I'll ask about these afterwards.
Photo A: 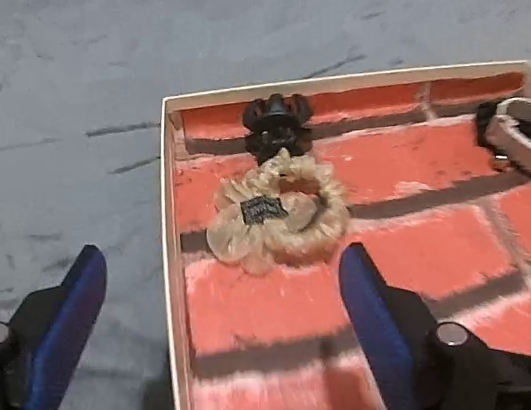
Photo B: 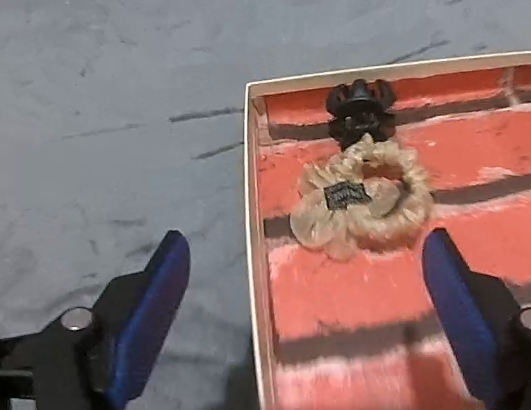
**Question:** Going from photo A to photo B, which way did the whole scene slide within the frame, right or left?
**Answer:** Right

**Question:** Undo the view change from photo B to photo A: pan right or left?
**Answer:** Left

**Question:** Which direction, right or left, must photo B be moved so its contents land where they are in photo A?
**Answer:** Left

